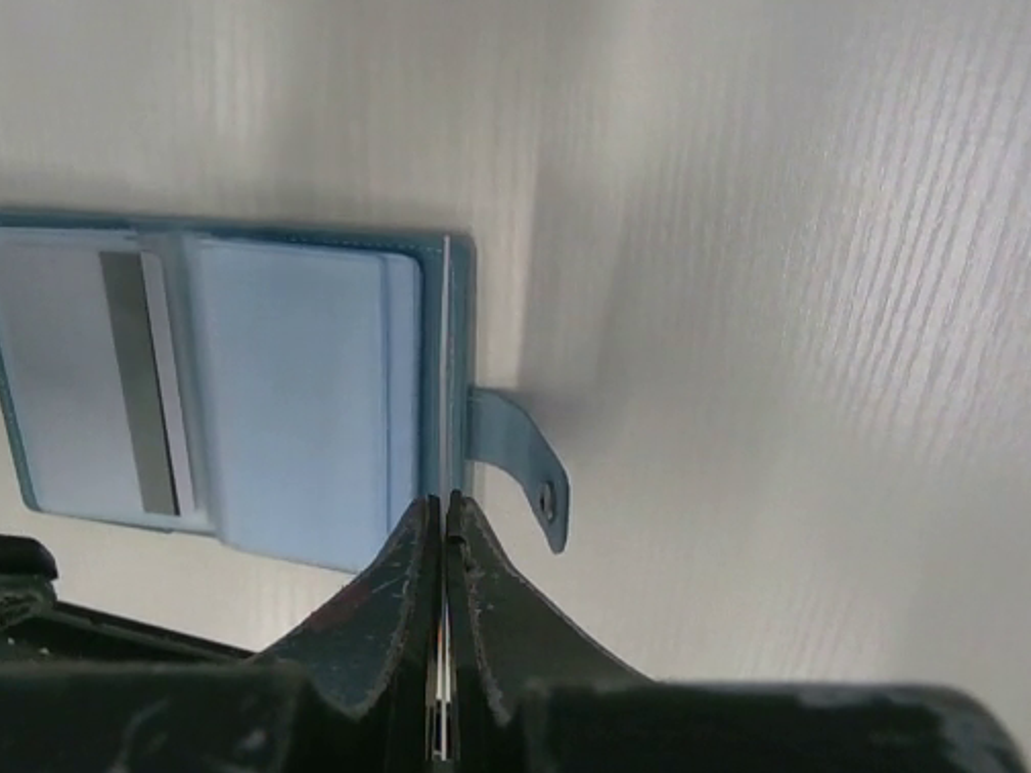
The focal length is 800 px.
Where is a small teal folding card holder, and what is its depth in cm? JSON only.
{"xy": [246, 385], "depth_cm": 23.1}
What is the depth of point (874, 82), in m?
0.17
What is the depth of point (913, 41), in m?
0.16
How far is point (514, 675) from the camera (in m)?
0.07
